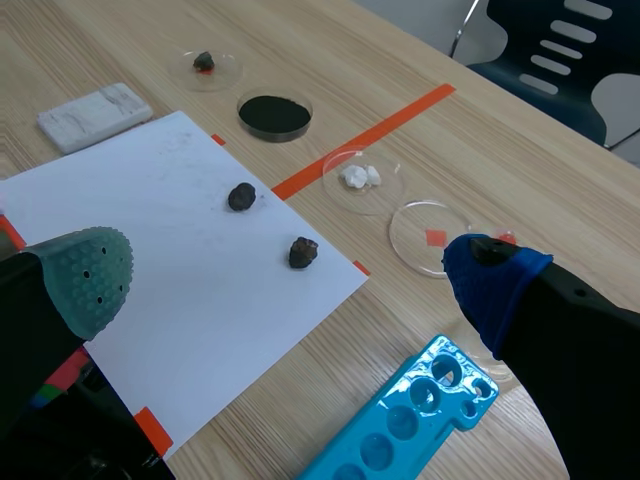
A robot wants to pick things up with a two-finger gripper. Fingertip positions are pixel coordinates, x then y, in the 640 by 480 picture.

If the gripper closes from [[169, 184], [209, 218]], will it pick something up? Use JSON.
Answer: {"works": false, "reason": "misses"}

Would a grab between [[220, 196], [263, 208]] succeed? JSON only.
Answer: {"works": true}

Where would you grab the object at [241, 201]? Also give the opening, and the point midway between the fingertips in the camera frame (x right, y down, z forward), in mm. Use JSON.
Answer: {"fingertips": [[228, 188], [256, 214]], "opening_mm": 42, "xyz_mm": [-82, -36, 384]}

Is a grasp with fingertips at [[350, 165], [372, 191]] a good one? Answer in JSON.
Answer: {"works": true}

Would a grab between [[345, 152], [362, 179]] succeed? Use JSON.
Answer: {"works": false, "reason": "finger_hits_object"}

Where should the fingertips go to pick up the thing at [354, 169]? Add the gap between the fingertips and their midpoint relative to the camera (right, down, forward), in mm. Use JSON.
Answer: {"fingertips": [[336, 183], [382, 173]], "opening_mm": 54, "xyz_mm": [36, -63, 421]}

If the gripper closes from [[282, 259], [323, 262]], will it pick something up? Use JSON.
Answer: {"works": true}

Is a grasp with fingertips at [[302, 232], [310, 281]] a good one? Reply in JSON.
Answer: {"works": true}

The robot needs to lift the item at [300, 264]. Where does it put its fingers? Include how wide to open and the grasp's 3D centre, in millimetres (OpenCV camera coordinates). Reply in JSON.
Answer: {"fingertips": [[278, 253], [327, 260]], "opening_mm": 44, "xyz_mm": [-21, 18, 356]}

